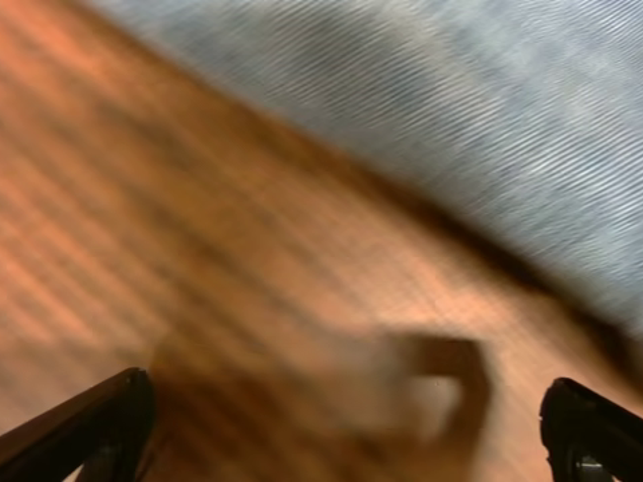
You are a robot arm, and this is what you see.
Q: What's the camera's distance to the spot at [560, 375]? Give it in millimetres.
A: 115 millimetres
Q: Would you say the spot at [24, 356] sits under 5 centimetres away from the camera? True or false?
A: False
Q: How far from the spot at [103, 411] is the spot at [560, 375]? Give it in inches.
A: 4.4 inches
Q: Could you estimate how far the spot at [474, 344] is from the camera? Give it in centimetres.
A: 11.3 centimetres
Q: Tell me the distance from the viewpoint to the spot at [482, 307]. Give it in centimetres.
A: 11.5 centimetres
